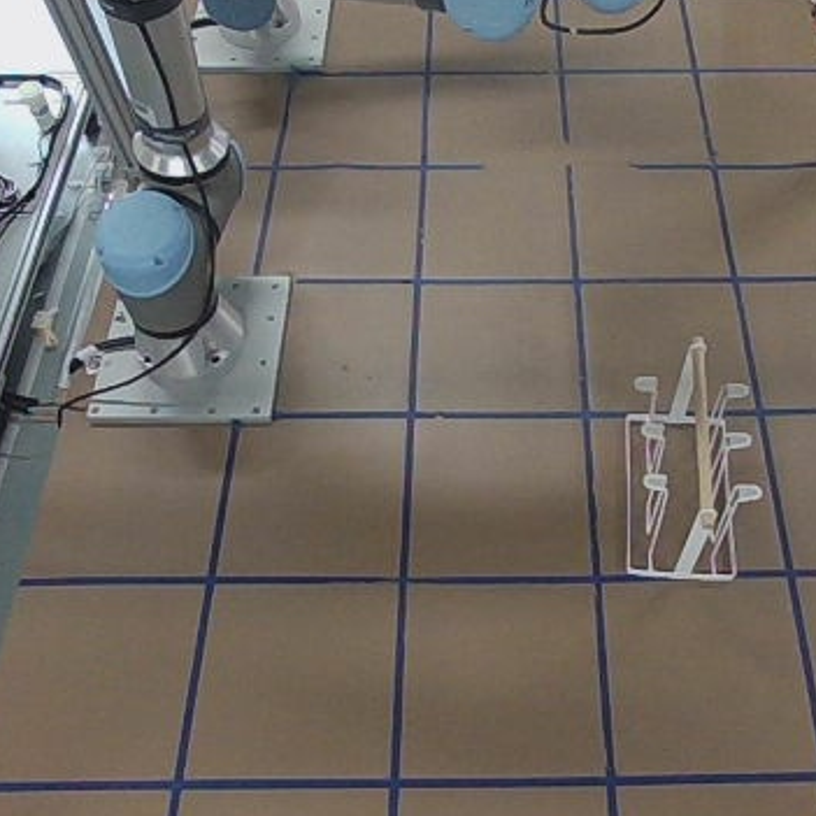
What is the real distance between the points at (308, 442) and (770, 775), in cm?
70.2
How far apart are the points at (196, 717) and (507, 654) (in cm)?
36.4
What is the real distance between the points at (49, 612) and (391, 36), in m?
1.164
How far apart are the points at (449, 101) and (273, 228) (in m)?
0.408
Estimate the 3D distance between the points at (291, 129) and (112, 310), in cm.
45.4
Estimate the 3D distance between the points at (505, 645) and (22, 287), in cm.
177.3
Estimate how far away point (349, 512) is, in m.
1.112
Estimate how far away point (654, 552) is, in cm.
107.0
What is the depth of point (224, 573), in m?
1.069
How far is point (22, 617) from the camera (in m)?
1.039
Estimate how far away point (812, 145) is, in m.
1.439
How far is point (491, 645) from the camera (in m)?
1.026
